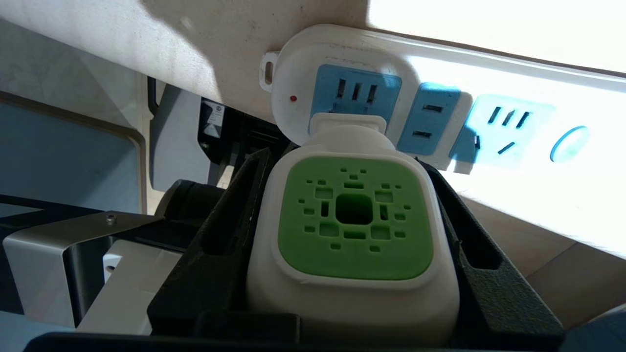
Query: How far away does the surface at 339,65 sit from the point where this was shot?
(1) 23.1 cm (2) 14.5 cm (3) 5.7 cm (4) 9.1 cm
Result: (2)
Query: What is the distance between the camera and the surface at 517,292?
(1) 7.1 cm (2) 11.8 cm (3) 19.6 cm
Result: (1)
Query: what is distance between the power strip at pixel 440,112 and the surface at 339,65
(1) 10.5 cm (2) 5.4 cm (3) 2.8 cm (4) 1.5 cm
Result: (2)
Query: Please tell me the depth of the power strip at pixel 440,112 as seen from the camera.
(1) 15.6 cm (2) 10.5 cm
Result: (1)
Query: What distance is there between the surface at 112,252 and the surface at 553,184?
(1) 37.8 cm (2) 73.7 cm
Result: (1)
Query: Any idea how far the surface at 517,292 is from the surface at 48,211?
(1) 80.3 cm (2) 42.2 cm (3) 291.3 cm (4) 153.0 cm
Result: (2)
